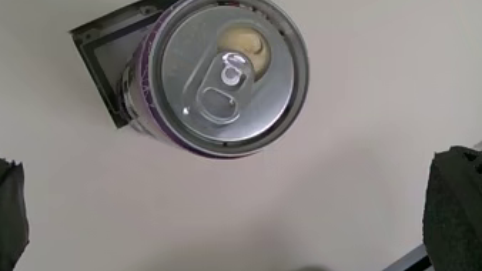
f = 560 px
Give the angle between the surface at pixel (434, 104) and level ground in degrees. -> 0°
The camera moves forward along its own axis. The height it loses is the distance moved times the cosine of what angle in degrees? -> 16°
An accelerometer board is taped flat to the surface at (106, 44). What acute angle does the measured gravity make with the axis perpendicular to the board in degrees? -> 0°
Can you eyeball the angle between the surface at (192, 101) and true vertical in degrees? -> 85°
